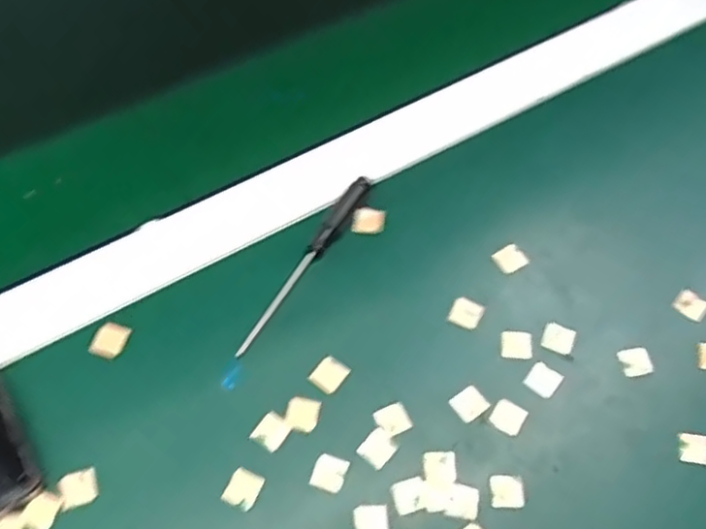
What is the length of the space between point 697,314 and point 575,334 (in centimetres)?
7.8

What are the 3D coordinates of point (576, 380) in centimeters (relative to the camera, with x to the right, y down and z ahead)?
(12.6, 6.5, 39.5)

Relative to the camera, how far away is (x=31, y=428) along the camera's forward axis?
0.37m

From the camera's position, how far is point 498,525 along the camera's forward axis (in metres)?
0.36

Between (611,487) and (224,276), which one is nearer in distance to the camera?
(611,487)

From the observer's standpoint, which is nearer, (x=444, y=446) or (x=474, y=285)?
(x=444, y=446)

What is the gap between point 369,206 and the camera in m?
0.43

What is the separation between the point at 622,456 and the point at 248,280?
229mm

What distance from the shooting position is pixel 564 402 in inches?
15.28

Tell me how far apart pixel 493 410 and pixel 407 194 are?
0.14 metres

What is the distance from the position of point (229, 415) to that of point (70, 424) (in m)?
0.08

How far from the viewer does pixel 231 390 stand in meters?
0.38

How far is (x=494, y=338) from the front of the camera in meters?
0.40

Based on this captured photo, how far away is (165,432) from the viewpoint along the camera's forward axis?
1.220 feet

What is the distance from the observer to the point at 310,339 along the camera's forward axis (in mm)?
395

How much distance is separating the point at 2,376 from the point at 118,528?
0.341ft

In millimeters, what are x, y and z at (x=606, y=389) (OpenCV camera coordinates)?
(143, 71, 394)

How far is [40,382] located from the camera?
37.5 cm

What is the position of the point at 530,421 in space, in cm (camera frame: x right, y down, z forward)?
(9.7, 8.6, 38.2)

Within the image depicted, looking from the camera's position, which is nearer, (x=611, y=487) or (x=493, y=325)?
(x=611, y=487)

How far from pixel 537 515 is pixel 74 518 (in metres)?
0.23
